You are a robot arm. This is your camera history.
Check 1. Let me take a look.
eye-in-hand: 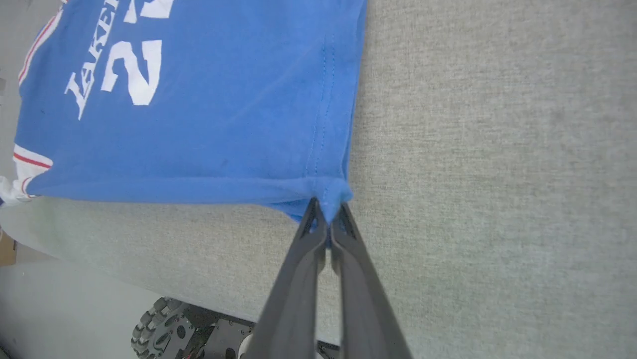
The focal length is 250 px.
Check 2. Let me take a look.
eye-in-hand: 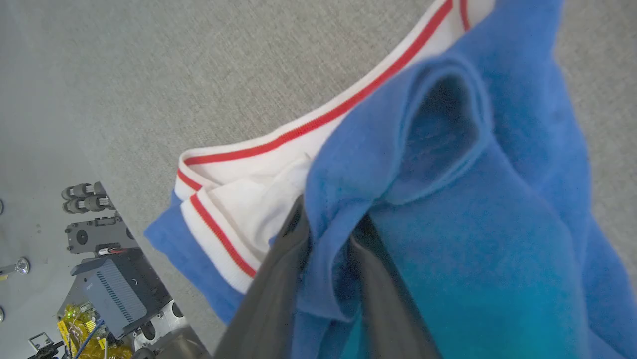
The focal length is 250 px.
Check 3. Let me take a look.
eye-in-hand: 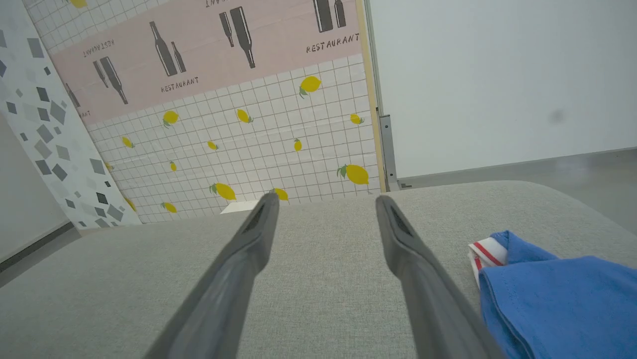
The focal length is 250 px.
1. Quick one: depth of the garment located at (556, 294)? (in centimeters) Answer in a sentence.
I'd say 17.0 cm.
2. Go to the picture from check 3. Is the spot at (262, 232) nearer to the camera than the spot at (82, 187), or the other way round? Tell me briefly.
Looks like the spot at (262, 232).
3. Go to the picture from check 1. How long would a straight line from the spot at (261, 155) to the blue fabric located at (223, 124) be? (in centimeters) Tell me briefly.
Around 3.8 cm.
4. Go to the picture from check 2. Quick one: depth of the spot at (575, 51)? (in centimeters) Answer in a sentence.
I'd estimate 9.6 cm.
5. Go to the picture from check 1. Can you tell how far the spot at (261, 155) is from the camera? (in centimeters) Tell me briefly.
Around 15.3 cm.
